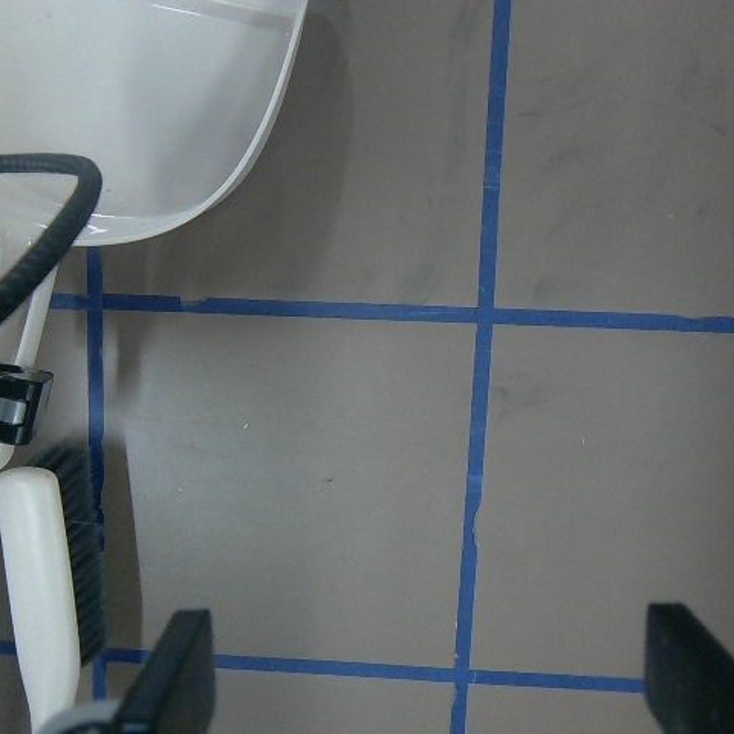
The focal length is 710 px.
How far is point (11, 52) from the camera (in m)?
0.424
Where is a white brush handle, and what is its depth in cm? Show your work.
Position in the image: (26, 493)
Opposite edges: (9, 602), (71, 593)
Size in the image = sqrt((71 - 9)^2 + (602 - 593)^2) = 63 px
Physical size ≈ 3.5 cm
Distance = focal length * physical size / size in the image = 710 * 3.5 / 63 = 39.4 cm
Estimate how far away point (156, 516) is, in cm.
46.4
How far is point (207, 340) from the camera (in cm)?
44.6
